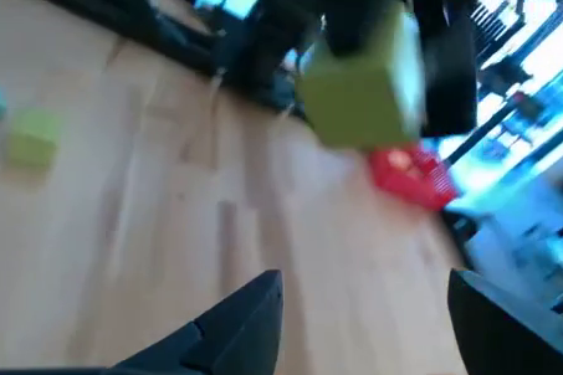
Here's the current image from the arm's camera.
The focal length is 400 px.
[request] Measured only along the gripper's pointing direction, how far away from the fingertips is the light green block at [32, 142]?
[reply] about 0.211 m
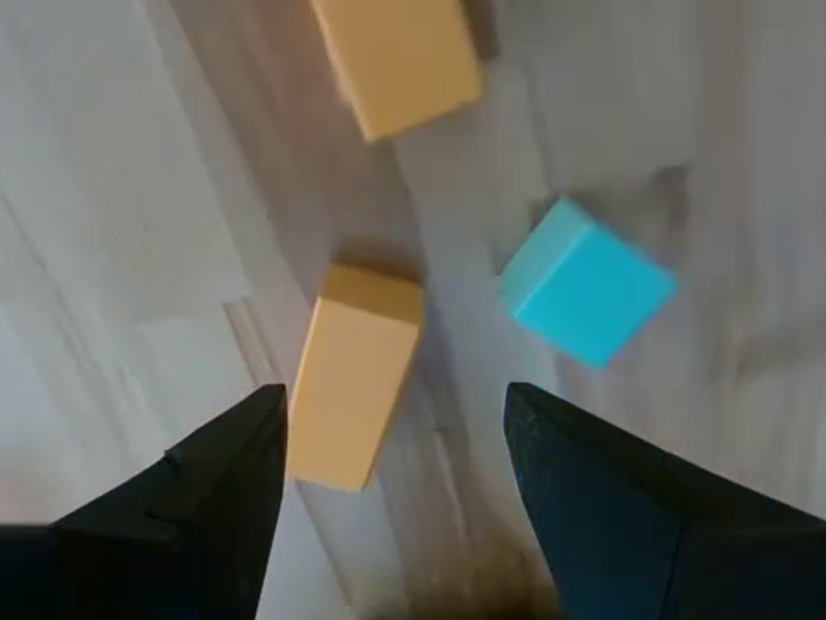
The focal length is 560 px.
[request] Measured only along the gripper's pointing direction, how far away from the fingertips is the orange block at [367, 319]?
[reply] about 0.040 m
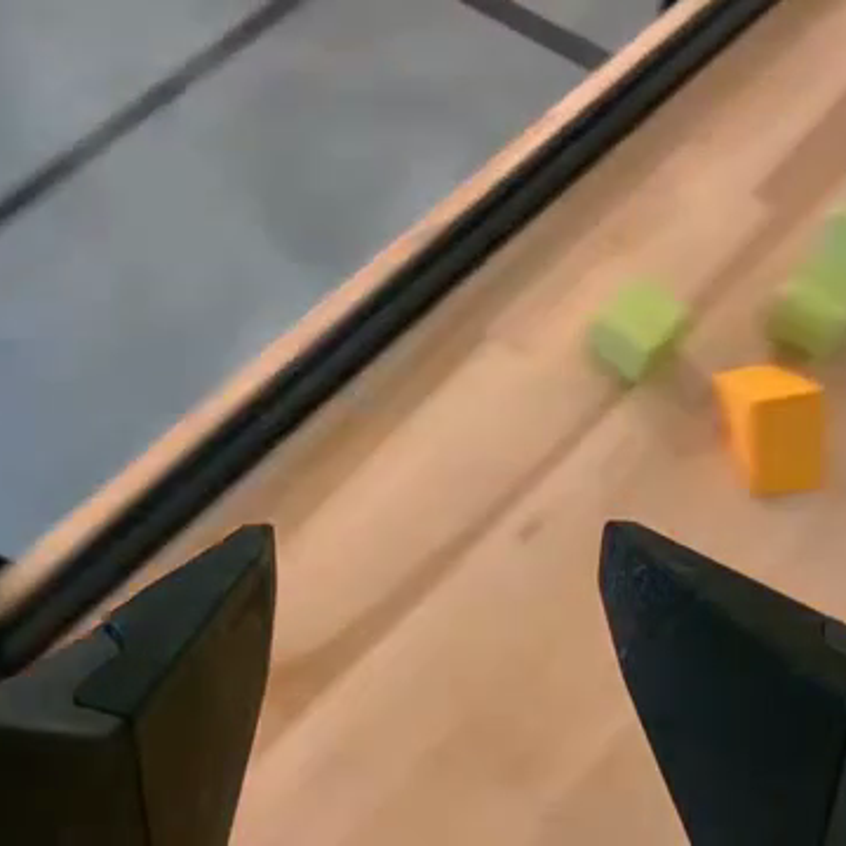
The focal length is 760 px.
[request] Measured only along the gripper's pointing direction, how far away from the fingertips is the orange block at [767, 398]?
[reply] about 0.186 m
